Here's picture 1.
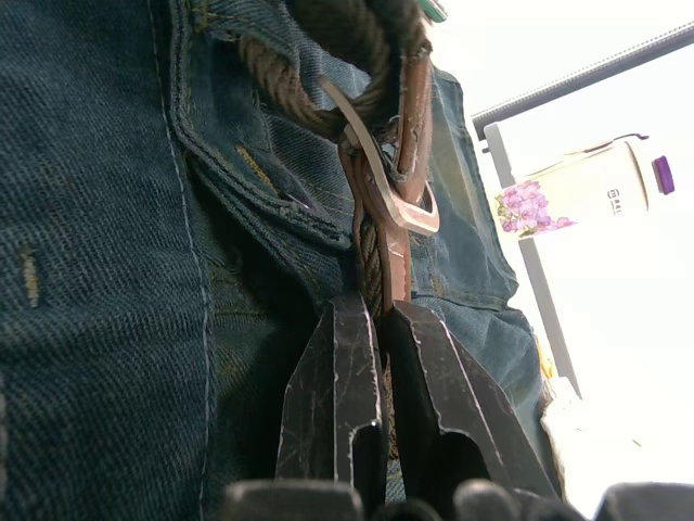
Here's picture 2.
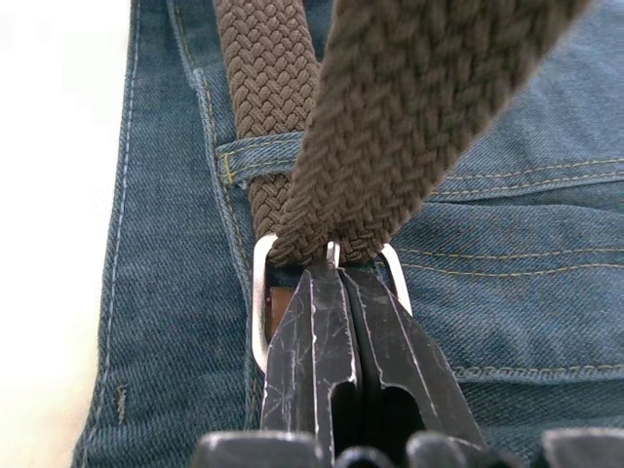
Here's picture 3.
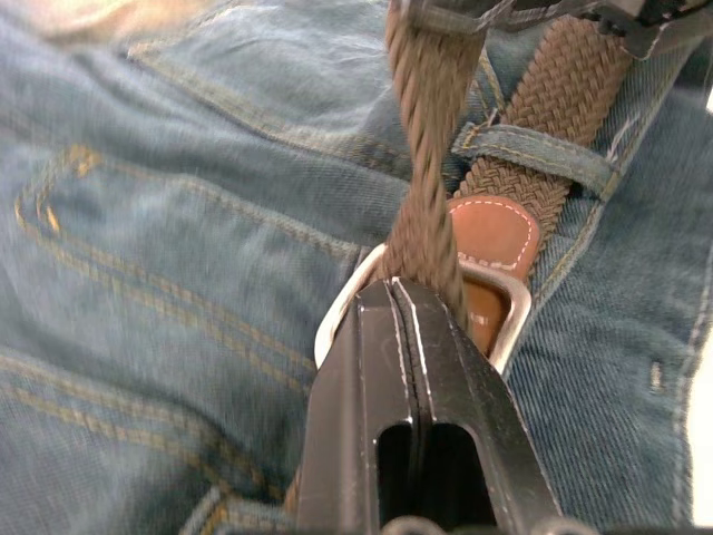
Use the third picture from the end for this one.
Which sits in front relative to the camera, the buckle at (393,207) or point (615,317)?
The buckle at (393,207)

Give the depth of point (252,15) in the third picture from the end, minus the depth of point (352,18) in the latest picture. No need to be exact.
-0.15 m

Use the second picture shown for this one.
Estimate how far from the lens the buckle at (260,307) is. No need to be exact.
0.09 m

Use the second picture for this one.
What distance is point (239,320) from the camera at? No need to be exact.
0.10 m

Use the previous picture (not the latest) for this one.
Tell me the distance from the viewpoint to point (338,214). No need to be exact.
0.08 m

